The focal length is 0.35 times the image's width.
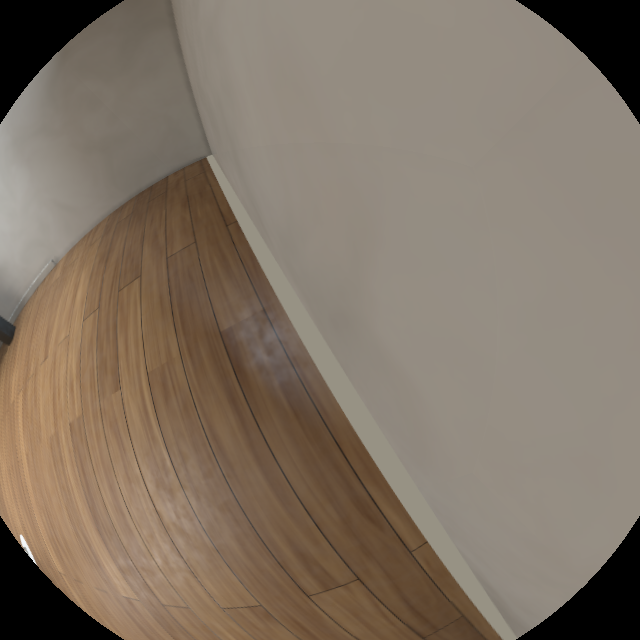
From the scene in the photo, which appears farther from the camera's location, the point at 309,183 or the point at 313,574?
the point at 313,574

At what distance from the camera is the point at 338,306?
324mm

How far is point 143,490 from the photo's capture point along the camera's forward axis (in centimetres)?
36.7

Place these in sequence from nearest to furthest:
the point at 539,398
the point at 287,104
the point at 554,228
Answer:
the point at 554,228, the point at 539,398, the point at 287,104

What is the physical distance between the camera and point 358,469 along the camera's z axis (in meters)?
0.42

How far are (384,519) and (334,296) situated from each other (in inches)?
19.67

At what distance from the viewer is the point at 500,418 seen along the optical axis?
104 millimetres

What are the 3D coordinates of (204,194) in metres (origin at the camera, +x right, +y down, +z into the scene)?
(-0.603, -0.655, 0.947)

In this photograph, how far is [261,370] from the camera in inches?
20.94

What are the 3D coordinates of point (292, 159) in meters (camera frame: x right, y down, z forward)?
(-0.031, -0.178, 0.206)

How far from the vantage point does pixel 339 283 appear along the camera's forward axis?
275mm

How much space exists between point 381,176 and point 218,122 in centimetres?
75.5

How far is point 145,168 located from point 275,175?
1.67 m

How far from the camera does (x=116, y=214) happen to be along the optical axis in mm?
1049

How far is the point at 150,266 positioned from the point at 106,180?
1.17 meters

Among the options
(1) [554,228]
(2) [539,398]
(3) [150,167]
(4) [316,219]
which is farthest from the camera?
(3) [150,167]

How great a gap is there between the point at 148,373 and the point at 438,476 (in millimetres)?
750

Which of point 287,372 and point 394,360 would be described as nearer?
point 394,360

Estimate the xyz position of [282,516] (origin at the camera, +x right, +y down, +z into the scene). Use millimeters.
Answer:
(-84, 442, 368)

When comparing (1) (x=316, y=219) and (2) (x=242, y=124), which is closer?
(1) (x=316, y=219)

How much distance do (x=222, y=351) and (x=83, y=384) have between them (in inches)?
26.92

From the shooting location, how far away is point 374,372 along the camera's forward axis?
12.30 inches

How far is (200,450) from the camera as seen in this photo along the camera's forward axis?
439 mm
